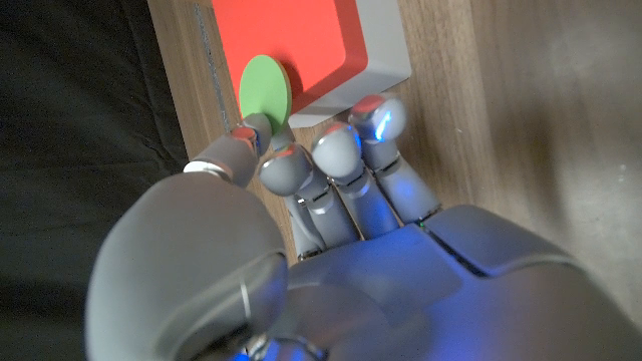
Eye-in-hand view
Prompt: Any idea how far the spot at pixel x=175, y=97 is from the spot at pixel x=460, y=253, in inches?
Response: I get 26.3 inches.

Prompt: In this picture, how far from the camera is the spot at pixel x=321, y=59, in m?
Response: The spot at pixel x=321, y=59 sits about 0.129 meters away.

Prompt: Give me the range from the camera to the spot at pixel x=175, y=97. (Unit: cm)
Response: That's 55.7 centimeters.

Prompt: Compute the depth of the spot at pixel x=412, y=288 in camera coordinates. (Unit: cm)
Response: The camera is 6.2 centimeters from the spot at pixel x=412, y=288.

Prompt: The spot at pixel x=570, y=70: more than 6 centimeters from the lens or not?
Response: Yes.

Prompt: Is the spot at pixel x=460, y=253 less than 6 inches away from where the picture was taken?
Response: Yes.

